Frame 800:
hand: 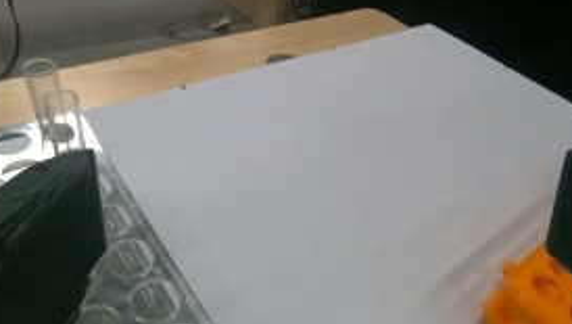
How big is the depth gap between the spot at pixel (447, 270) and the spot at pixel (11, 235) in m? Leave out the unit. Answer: 0.251
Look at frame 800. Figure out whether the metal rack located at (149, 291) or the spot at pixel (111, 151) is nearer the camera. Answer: metal rack located at (149, 291)
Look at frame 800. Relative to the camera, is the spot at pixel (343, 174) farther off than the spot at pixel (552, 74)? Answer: No.
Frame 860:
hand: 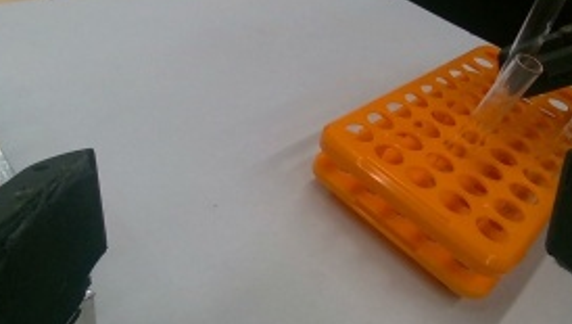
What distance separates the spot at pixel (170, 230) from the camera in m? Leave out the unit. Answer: 0.252
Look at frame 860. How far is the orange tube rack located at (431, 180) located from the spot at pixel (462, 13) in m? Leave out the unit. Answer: 1.054
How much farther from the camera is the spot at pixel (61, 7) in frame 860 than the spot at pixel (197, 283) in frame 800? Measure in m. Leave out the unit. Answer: 0.133
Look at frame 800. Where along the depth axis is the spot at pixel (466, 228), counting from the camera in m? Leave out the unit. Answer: 0.348
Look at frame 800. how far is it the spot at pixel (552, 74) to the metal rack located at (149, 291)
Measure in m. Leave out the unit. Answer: 1.206
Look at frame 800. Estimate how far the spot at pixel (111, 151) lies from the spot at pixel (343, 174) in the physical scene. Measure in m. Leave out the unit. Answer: 0.182
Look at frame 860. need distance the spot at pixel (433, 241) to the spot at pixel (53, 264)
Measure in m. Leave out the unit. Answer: 0.215
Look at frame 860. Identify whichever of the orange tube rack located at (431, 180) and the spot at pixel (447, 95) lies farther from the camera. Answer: spot at pixel (447, 95)
